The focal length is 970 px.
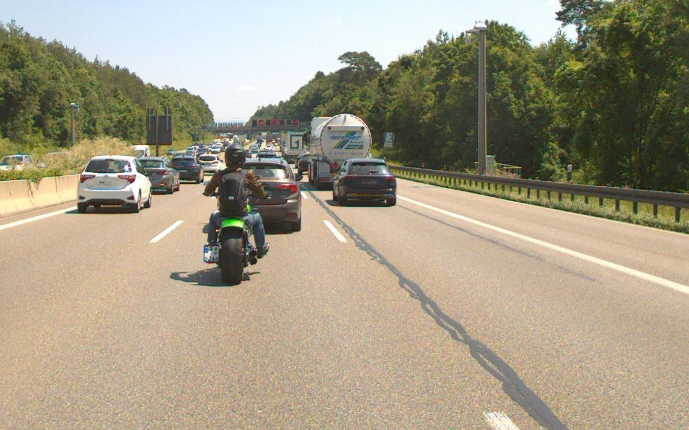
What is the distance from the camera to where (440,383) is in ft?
22.0

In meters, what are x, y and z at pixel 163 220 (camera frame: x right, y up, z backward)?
(-4.33, -0.15, -22.89)

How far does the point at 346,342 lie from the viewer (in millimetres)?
8097

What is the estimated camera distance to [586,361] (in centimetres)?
761

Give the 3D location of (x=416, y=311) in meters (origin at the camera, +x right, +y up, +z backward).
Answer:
(0.72, -0.92, -9.86)

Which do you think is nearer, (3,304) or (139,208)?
(3,304)

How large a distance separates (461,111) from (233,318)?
7176 centimetres

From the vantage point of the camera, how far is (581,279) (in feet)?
41.5

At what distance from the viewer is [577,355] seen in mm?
7805

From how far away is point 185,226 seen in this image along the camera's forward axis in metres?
21.1

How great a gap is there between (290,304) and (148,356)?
291 centimetres

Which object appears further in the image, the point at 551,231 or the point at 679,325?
the point at 551,231

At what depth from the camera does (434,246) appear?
678 inches

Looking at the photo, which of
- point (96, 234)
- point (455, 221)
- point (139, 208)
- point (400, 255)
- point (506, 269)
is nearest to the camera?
point (506, 269)

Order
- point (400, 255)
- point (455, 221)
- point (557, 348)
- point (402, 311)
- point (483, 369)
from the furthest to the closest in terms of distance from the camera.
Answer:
point (455, 221) → point (400, 255) → point (402, 311) → point (557, 348) → point (483, 369)

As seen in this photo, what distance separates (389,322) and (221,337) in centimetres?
174

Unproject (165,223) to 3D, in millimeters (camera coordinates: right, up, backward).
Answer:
(-4078, -198, -21889)

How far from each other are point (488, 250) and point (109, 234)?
7.50 metres

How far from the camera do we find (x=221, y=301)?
33.9 feet

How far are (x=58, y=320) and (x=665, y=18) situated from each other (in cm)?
4238

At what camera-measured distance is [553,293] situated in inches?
446

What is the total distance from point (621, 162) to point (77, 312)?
4960 cm
